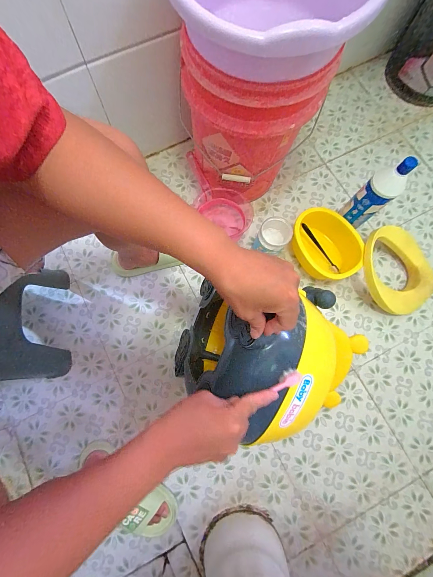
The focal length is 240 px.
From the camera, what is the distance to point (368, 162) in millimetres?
886

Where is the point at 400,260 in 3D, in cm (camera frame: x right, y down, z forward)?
(53.9, -7.6, 76.5)

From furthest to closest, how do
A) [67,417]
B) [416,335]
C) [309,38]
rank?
[416,335], [67,417], [309,38]

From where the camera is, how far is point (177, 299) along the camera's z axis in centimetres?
71.9

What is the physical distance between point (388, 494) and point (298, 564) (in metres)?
0.294

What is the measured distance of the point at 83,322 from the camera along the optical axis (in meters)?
0.684

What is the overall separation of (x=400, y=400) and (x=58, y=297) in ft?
3.405

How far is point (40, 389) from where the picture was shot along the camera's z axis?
2.075ft

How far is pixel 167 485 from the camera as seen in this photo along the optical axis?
1.928 ft

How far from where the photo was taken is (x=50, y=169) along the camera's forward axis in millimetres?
206

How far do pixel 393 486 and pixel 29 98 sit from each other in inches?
40.15

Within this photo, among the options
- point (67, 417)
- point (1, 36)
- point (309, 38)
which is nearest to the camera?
point (1, 36)

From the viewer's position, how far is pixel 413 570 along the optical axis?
2.015 ft

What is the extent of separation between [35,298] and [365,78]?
55.33 inches

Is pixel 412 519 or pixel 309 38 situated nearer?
pixel 309 38

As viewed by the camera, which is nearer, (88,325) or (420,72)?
(88,325)

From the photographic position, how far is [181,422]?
0.240 meters

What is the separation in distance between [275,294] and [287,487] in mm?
660

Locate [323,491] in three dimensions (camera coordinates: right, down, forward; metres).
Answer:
(0.277, 0.538, 0.631)

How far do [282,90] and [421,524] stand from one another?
105.9 centimetres

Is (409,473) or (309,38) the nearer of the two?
(309,38)

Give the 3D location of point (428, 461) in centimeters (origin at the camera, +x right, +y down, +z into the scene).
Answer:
(56.5, 47.1, 67.3)

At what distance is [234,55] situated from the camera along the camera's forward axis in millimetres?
394
